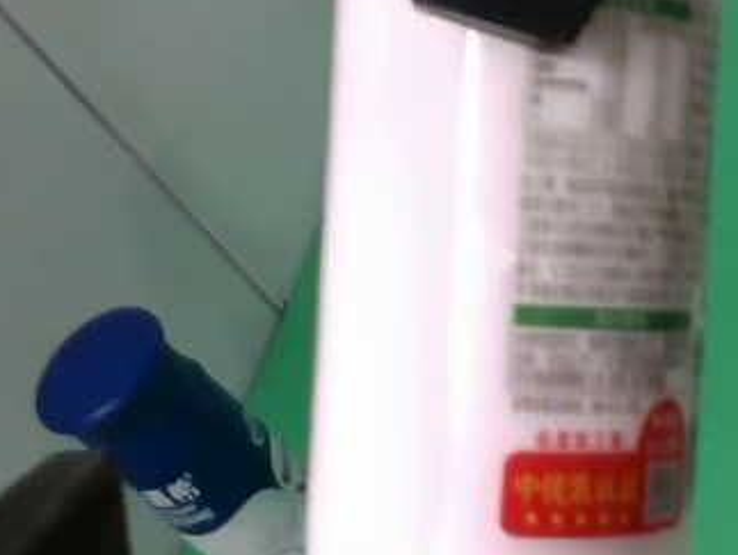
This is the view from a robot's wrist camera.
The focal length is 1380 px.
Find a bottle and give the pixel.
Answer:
column 526, row 240
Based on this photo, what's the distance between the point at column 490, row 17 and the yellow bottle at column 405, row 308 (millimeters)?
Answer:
Not in this picture.
